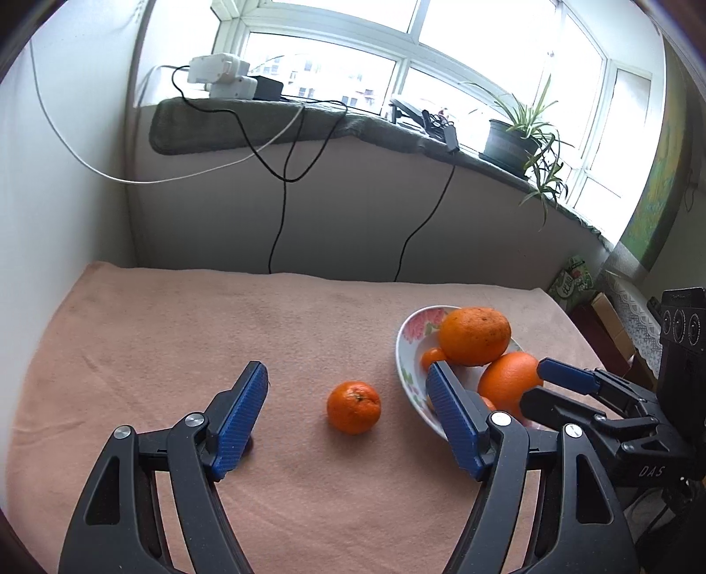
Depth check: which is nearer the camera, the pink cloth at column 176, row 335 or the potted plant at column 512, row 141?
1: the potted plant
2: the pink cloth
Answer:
2: the pink cloth
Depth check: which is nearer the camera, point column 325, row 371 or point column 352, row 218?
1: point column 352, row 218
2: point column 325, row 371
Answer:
2: point column 325, row 371
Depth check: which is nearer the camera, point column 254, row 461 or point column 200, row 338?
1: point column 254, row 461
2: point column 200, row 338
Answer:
1: point column 254, row 461
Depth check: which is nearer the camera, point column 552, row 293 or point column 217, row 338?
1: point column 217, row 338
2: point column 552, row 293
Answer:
1: point column 217, row 338
